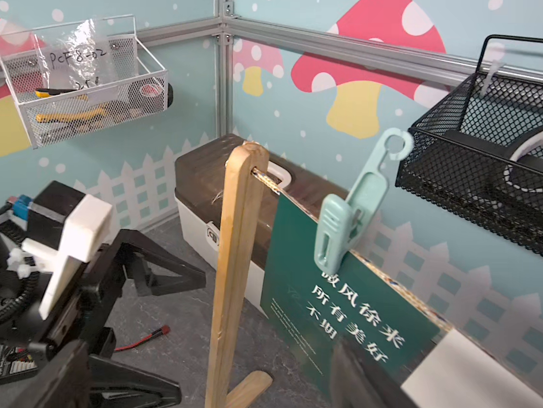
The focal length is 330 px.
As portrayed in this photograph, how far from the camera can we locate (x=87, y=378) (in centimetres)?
8.9

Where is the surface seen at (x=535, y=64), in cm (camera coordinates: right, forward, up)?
(30.7, 45.3, 15.7)

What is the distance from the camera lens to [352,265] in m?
0.213

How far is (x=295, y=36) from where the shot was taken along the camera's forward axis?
622 millimetres

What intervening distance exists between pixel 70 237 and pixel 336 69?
57.3 cm

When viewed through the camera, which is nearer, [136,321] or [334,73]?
[136,321]

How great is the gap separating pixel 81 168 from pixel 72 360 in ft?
2.310

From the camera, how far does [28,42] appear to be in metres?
0.456

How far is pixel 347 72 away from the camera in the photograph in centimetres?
62.1

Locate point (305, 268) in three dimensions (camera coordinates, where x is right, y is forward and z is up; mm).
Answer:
(21, 252, -43)

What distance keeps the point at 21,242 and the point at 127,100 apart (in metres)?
0.399

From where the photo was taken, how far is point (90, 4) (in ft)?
1.768

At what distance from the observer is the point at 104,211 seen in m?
0.199

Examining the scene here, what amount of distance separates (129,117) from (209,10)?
0.348 meters

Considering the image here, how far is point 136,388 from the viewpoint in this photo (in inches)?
8.67

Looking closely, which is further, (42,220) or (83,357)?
(42,220)

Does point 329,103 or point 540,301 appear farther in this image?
point 329,103

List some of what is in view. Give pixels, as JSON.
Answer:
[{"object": "string", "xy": [265, 179]}]
